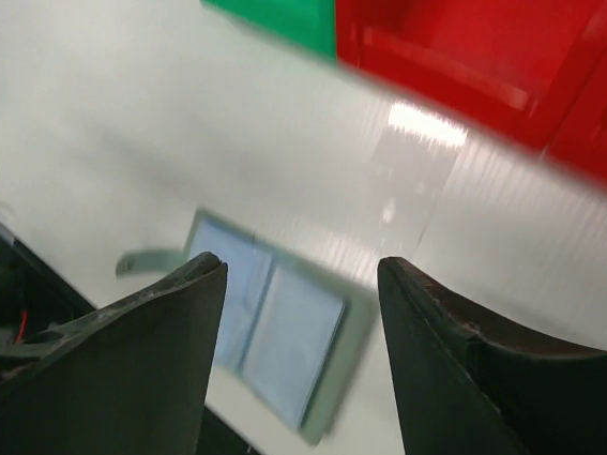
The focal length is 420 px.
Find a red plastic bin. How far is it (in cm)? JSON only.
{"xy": [499, 38], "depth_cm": 22.6}
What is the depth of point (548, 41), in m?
0.216
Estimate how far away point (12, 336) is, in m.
0.426
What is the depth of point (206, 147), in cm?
32.7
